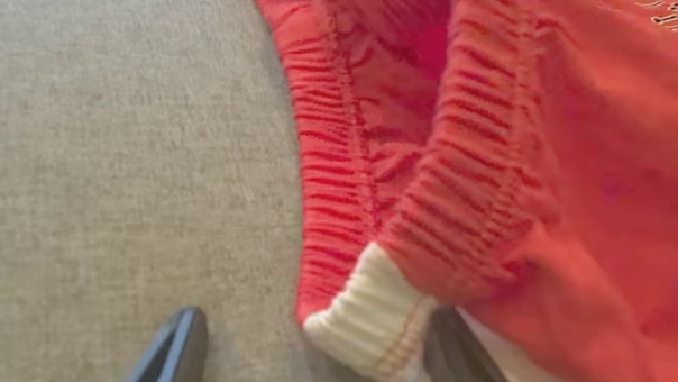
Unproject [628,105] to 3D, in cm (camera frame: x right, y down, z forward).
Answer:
(5.3, -1.6, 10.4)

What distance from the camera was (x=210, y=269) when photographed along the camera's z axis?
0.108m

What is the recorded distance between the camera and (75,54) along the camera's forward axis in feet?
0.477

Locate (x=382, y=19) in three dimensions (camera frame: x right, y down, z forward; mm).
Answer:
(9, -38, 126)

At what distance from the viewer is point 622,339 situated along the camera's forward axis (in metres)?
0.091

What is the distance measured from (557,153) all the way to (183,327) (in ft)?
0.244

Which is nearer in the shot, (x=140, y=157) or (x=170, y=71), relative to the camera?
(x=140, y=157)

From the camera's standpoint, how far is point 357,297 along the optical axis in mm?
89

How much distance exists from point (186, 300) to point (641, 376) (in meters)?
0.080

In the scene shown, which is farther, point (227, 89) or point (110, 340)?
point (227, 89)

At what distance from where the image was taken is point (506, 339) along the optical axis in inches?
3.69

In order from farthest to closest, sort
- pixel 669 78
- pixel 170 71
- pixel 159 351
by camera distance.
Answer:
pixel 170 71 → pixel 669 78 → pixel 159 351

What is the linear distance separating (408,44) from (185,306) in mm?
73

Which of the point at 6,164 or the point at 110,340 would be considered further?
the point at 6,164

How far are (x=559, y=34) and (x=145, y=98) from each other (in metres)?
0.096

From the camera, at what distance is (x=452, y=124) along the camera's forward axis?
3.66 inches

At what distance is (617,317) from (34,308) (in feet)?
0.327

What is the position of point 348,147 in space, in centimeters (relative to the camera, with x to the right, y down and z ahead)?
(0.2, -0.9, 12.0)

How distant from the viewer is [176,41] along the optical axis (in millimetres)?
162

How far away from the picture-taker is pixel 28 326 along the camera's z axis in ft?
0.294

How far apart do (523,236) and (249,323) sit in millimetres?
51

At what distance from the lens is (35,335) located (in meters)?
0.089

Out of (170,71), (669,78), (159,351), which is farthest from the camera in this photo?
(170,71)
